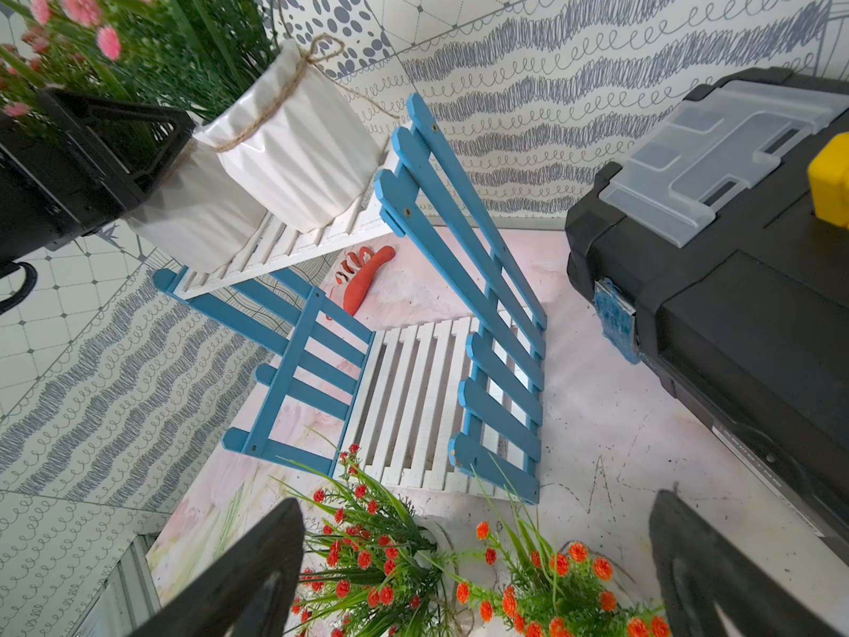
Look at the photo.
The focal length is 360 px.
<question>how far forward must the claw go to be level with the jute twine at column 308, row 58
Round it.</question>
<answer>roughly 20 centimetres</answer>
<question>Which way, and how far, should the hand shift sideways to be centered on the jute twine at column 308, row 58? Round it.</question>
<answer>left 11 centimetres</answer>
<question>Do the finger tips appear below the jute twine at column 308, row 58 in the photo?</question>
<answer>yes</answer>
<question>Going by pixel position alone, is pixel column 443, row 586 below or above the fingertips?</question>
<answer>below</answer>
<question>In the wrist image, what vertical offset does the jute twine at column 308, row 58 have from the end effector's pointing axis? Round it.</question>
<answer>up 12 centimetres</answer>
